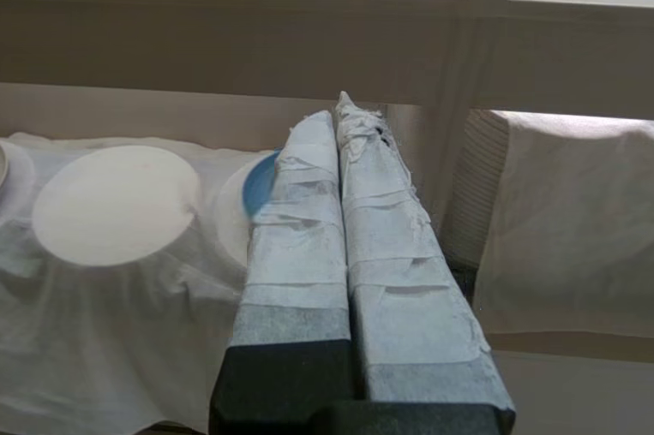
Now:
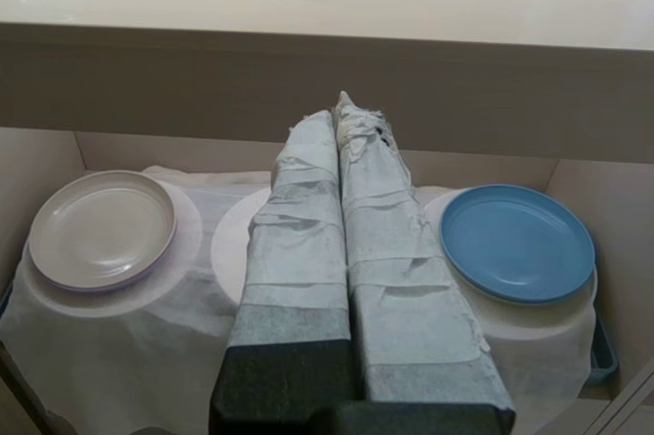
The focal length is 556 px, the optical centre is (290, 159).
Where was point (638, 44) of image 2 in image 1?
out of view
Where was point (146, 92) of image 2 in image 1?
out of view
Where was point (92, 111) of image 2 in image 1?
out of view
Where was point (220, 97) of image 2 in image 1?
out of view
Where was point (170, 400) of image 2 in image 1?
out of view
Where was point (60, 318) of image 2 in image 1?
out of view
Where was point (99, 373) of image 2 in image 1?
out of view
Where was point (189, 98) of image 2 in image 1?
out of view
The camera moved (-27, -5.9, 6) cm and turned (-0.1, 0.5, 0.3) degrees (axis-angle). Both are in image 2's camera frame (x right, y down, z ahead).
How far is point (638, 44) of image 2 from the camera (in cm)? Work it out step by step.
Same point in image 1: out of view, so can't triangulate
Depth: about 34.3 cm
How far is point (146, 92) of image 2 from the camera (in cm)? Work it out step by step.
Same point in image 1: out of view, so can't triangulate
Depth: about 39.6 cm
